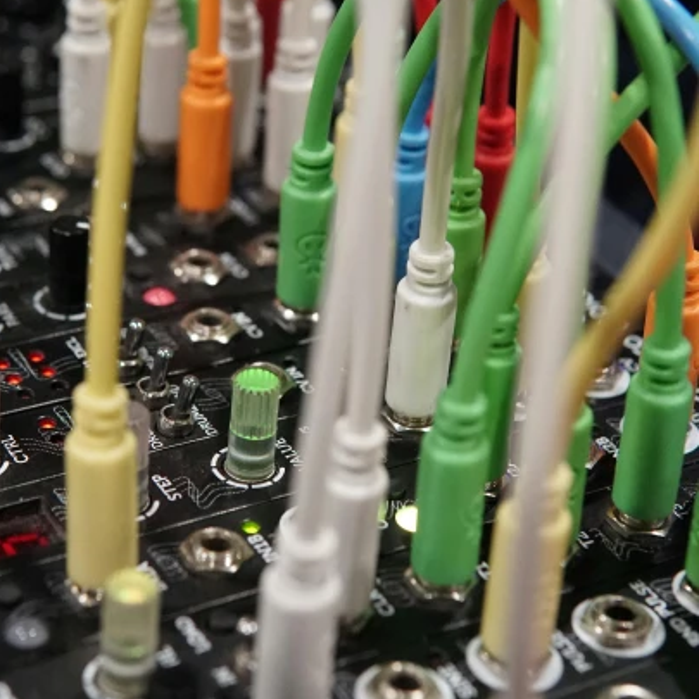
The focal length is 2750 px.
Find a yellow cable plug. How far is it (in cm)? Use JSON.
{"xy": [100, 489], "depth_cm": 29.8}
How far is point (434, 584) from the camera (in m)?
0.312
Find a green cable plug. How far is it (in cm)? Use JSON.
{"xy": [451, 496], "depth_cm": 30.2}
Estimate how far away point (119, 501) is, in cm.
30.0
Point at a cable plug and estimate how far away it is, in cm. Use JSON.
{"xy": [297, 636], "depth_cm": 28.1}
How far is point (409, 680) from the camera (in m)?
0.301
